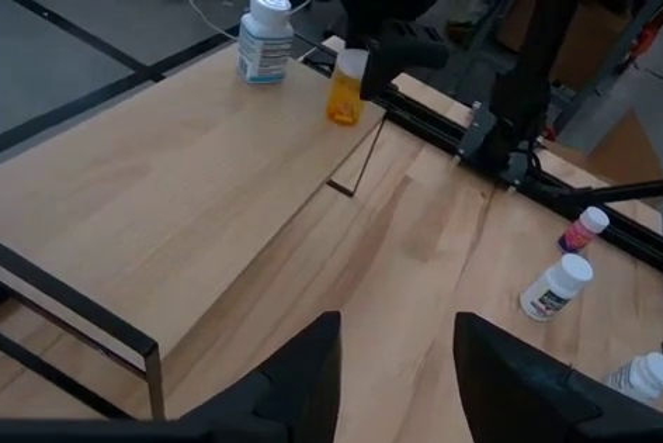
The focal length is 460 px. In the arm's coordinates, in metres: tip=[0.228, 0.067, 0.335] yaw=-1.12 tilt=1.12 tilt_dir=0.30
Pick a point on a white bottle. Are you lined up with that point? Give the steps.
White bottle: pixel (264, 35)
Spot straight below the gripper: below the picture
Gap right in the picture ~ -0.078 m
Gap up in the picture ~ 0.418 m
Picture right, in the arm's axes = (cos(yaw), sin(yaw)) = (cos(-1.12), sin(-1.12)) = (0.436, -0.900)
Picture up, in the arm's axes = (-sin(yaw), cos(yaw)) = (0.900, 0.436)
Move = gap right * picture right + gap up * picture up = -0.078 * (0.436, -0.900) + 0.418 * (0.900, 0.436) = (0.342, 0.252) m
Target = tip + move = (0.228, 0.067) + (0.342, 0.252) = (0.570, 0.319) m
Length of the move = sqrt(0.342**2 + 0.252**2) = 0.425 m
Lined up (within 0.02 m)? 0.425 >= 0.02, so no
